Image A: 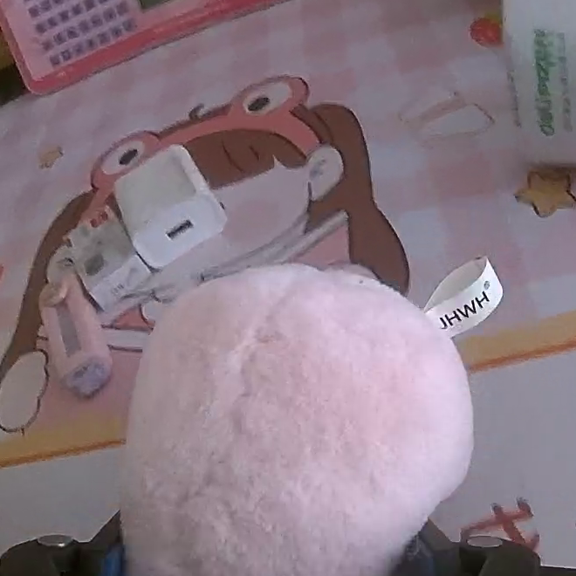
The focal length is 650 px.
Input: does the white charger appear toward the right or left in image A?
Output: Left
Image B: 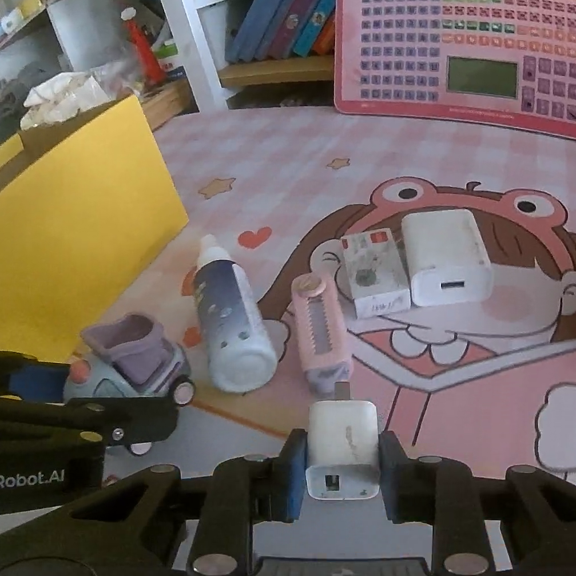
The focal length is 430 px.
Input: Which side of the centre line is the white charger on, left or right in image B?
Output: Right
